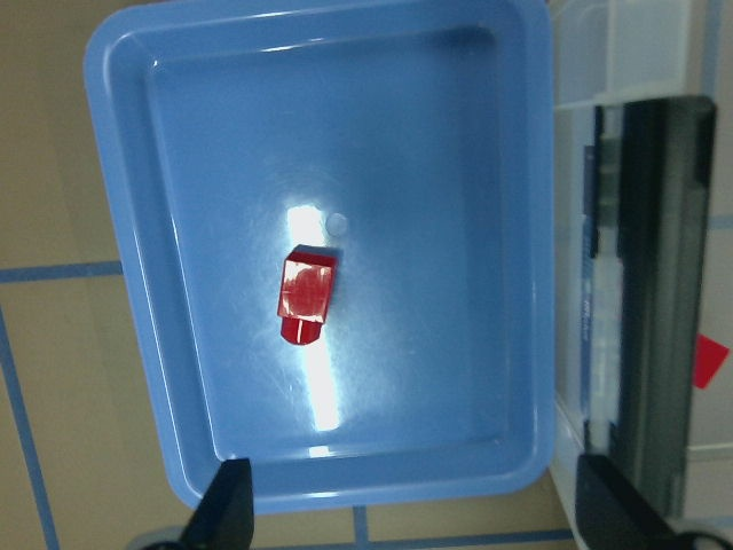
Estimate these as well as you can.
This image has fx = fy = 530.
Operator: Measure the straight-line distance from the point at (217, 117) to the point at (96, 350). Measure in mm.
Robot: 181 mm
Operator: The point at (369, 179) — depth in mm?
Robot: 340 mm
Operator: Is the point at (645, 394) further back in the scene than the point at (96, 350)? True or false?
Robot: False
Operator: How far does the camera sit from the point at (217, 117) in mm?
Robot: 331 mm
Operator: Let me know the depth of the point at (86, 46). Measure in mm.
Robot: 297 mm
Operator: How far away does the point at (322, 235) sit from the point where this was shot in mm?
Robot: 349 mm
Operator: From the camera, how far is the point at (187, 380) in mm?
Robot: 361 mm
